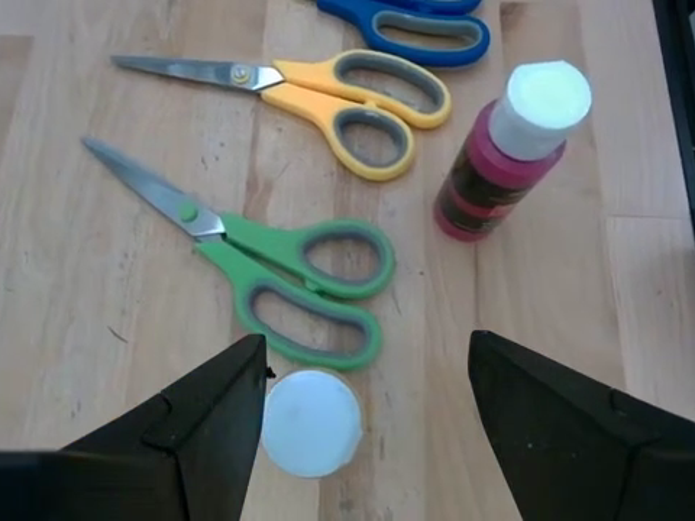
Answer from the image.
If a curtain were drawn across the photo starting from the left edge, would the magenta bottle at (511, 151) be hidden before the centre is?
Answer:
no
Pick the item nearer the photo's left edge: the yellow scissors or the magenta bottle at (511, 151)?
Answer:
the yellow scissors
